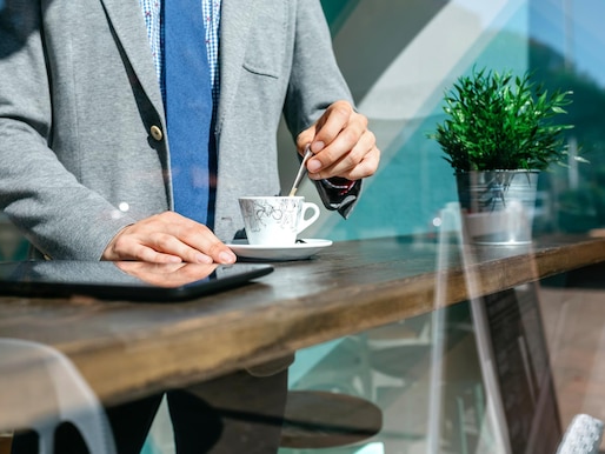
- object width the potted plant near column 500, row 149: 0.19 m.
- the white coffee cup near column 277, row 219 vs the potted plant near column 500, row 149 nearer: The white coffee cup.
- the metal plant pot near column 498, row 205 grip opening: 0.12 m.
